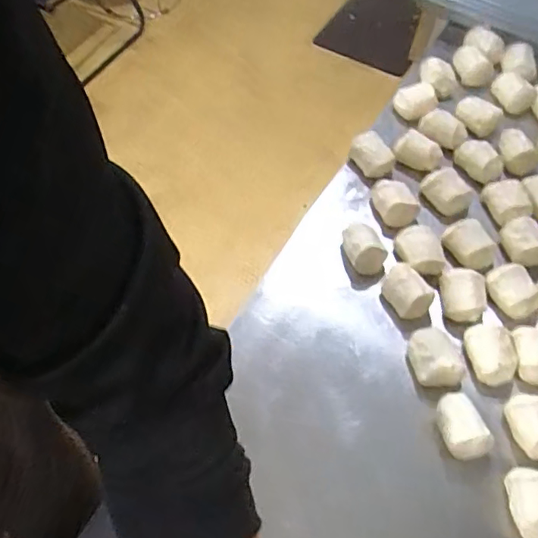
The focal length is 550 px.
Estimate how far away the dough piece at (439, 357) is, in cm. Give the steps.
Endpoints: (436, 327), (436, 388)
True span ≈ 7.5 cm
Apparent span = 388 − 327 = 61 px
Depth = focal length × true span ÷ apparent span = 550 × 7.5 ÷ 61 = 67.6 cm
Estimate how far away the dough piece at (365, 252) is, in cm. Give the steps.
Endpoints: (349, 224), (378, 274)
True span ≈ 7.8 cm
Apparent span = √((378 − 349)² + (274 − 224)²) = 58 px
Depth = focal length × true span ÷ apparent span = 550 × 7.8 ÷ 58 = 74.0 cm
